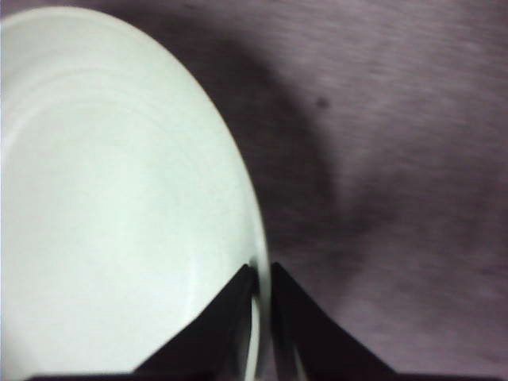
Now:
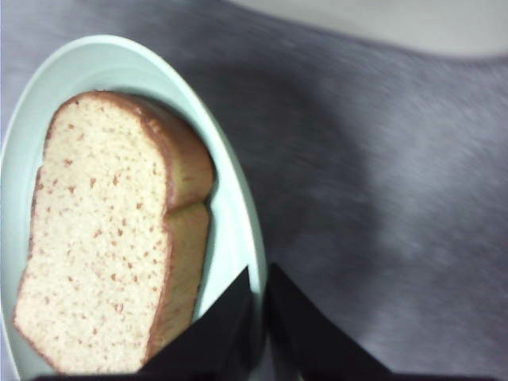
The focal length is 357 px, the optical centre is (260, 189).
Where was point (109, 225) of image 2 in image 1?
out of view
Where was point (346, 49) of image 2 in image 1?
out of view
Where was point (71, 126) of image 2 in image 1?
out of view
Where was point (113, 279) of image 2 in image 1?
out of view
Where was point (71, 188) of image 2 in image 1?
out of view
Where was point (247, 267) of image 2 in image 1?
moved
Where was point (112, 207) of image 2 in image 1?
out of view
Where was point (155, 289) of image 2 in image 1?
out of view
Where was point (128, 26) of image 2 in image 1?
out of view
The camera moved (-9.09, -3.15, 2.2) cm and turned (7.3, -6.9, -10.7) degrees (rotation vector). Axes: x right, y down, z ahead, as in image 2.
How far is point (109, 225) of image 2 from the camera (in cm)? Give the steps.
Match in image 1: out of view, so can't triangulate
Depth by eye ≈ 14.6 cm
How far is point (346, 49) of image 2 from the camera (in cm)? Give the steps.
Match in image 1: out of view, so can't triangulate
Depth by eye ≈ 16.9 cm
